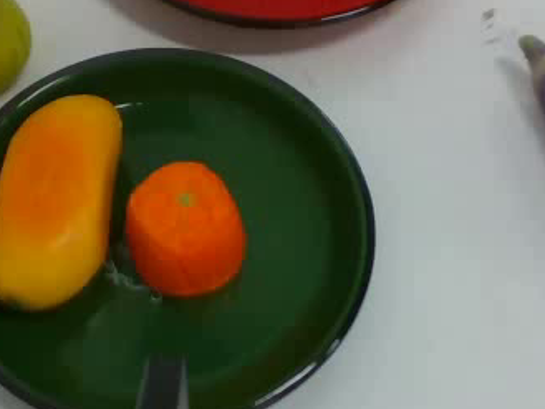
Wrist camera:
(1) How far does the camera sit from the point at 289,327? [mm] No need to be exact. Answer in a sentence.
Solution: The estimated depth of the point at 289,327 from the camera is 509 mm.
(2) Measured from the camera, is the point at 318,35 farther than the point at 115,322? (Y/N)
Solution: Y
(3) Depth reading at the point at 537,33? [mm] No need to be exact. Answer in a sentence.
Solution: Along the camera's viewing axis, the point at 537,33 is 619 mm out.
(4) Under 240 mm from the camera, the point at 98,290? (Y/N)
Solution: N
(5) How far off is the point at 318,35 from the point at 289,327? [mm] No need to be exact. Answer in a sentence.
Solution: The point at 289,327 and the point at 318,35 are 194 mm apart.
